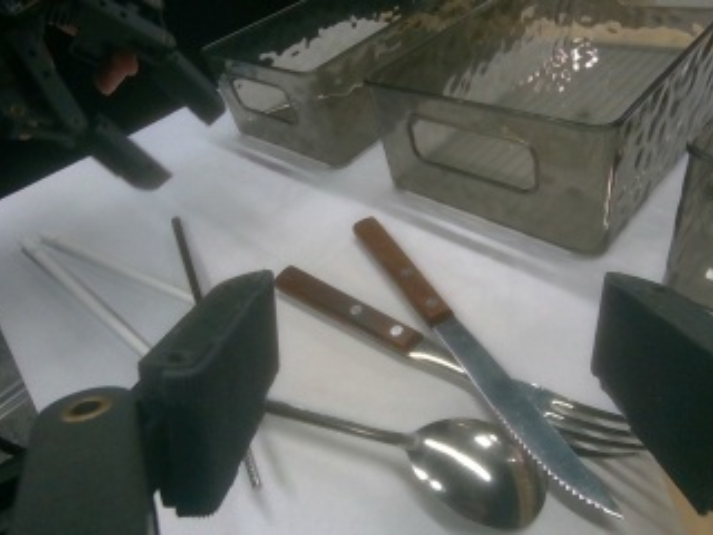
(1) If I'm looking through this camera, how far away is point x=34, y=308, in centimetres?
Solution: 33.9
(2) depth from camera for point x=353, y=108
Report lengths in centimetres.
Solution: 35.5
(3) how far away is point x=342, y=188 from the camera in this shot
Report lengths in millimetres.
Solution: 352
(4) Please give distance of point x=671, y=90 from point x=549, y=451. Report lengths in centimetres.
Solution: 18.1
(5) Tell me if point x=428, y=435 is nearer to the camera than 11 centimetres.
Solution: No.
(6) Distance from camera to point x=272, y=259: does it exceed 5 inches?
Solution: Yes.
